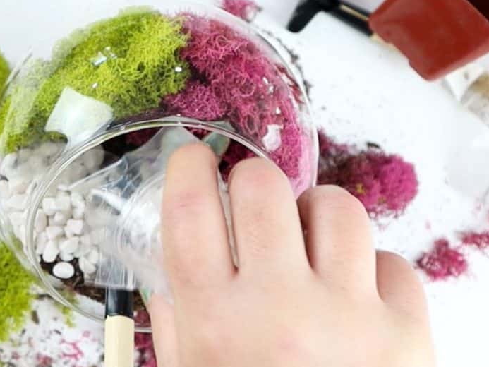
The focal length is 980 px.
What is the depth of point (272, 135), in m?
0.424
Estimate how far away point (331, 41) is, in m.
0.550
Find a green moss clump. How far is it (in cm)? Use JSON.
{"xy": [102, 73], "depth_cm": 41.5}
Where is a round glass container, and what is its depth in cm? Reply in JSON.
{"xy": [130, 124], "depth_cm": 39.9}
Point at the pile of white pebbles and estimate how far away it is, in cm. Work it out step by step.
Location: (53, 209)
Edge pixels: (29, 149), (85, 277)
Size in pixels = √((85 − 29)² + (277 − 149)²) = 140 px
Real size ≈ 6.3 cm
Depth = focal length × real size / size in pixels = 980 × 6.3 / 140 = 44.1 cm
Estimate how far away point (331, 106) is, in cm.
54.8
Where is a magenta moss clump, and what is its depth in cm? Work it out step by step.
Location: (243, 97)
Edge pixels: (184, 20), (310, 183)
Size in pixels = √((310 − 184)² + (183 − 20)²) = 206 px
Real size ≈ 8.8 cm
Depth = focal length × real size / size in pixels = 980 × 8.8 / 206 = 41.9 cm
